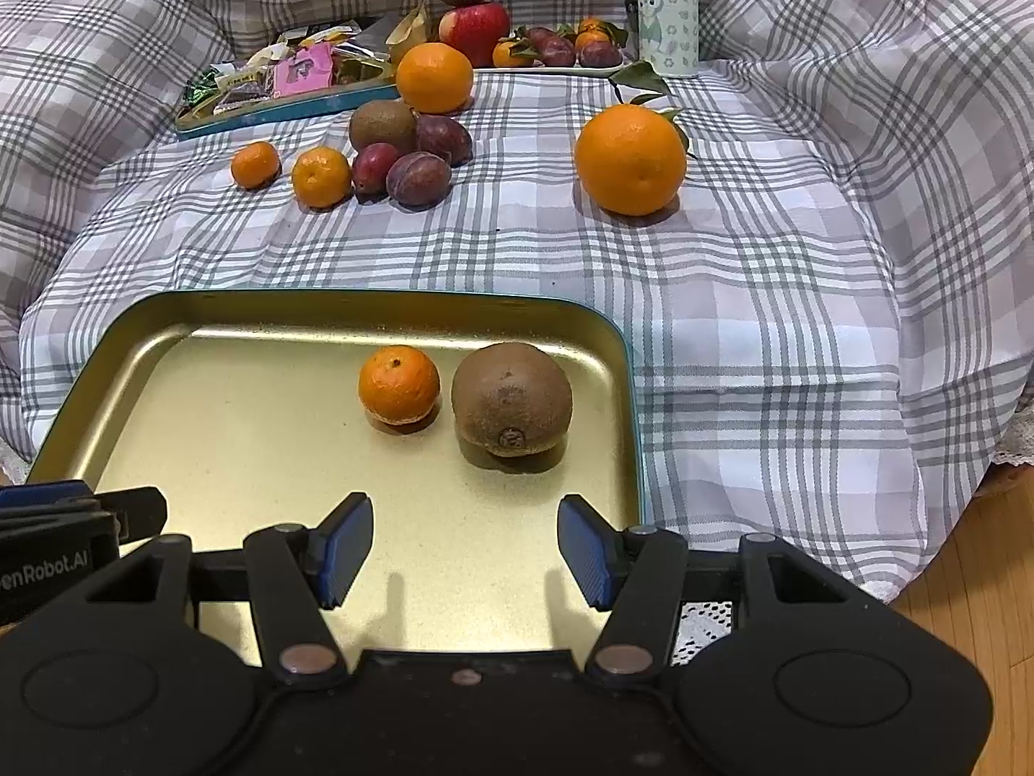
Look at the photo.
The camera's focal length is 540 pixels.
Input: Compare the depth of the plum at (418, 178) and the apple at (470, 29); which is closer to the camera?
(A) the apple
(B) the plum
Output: (B)
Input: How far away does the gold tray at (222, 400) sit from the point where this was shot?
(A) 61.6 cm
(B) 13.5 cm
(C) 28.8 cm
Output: (C)
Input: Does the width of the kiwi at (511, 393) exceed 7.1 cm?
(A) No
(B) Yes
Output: (A)
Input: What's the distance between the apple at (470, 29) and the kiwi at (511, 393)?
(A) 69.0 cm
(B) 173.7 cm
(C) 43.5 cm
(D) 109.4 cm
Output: (C)
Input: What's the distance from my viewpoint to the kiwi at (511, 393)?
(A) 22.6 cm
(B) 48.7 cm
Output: (A)
